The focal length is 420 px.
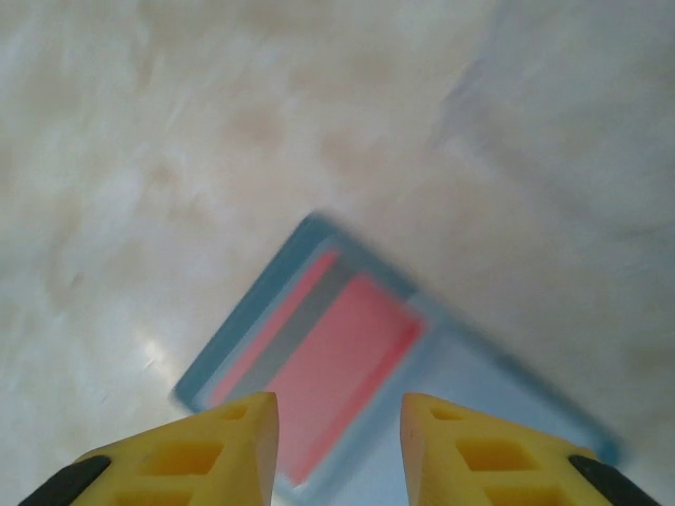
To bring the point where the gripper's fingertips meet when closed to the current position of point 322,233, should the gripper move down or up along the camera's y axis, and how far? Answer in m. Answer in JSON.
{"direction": "up", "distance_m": 0.046}

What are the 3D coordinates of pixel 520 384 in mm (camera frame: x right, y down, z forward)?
(75, 52, 169)

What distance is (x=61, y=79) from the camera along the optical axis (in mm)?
222

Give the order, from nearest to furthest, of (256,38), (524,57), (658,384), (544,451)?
1. (544,451)
2. (658,384)
3. (524,57)
4. (256,38)

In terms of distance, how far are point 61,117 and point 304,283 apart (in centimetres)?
16.2

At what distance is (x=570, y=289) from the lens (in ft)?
0.56

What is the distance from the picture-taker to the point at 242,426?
7.3 centimetres

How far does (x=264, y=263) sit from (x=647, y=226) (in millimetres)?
164

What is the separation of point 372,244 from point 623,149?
0.11 metres

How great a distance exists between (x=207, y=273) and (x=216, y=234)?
0.062 ft

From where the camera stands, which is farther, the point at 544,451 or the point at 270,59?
the point at 270,59

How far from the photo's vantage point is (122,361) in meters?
0.20

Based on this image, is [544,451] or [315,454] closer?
[544,451]

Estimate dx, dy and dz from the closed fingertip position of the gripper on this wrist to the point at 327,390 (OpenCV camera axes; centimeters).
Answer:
(-0.5, 2.0, 7.9)

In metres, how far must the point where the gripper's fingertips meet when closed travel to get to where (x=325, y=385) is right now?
0.08

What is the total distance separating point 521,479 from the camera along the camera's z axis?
0.192 feet

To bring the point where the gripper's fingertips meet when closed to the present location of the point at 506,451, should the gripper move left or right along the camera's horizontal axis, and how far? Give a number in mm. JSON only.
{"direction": "right", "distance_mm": 28}

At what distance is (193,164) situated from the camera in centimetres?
20.4

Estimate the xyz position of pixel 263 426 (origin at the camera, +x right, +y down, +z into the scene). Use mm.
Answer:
(-14, 31, 77)

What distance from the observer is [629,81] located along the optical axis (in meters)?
0.18

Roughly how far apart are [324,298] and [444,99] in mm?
106

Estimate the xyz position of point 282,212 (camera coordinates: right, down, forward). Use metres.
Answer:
(-0.026, -0.021, 0.194)

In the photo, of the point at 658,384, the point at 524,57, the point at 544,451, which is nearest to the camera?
the point at 544,451

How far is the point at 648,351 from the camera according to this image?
0.16 meters

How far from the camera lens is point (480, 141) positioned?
185 millimetres

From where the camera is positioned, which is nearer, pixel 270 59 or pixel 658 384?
pixel 658 384

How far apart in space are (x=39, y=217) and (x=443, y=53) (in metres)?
0.22
